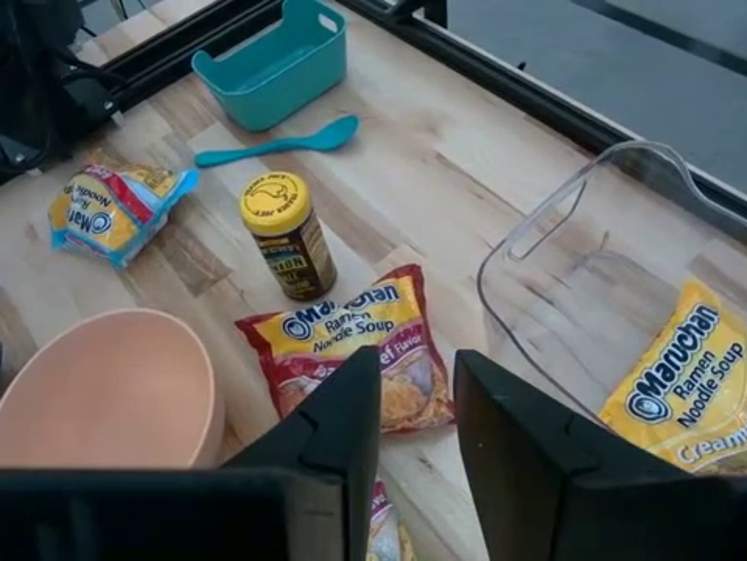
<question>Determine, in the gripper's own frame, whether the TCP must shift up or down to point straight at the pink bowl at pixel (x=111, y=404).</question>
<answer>down</answer>
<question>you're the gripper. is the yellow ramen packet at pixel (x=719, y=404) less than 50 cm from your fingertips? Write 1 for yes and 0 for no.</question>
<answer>1</answer>
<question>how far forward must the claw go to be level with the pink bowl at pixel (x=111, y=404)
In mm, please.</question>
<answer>223</answer>
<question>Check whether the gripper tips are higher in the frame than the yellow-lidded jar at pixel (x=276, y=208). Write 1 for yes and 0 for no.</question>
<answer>0</answer>
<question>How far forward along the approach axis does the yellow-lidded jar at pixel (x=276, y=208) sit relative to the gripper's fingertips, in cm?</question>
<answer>23.8</answer>
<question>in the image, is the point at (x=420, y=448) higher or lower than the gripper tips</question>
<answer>lower</answer>
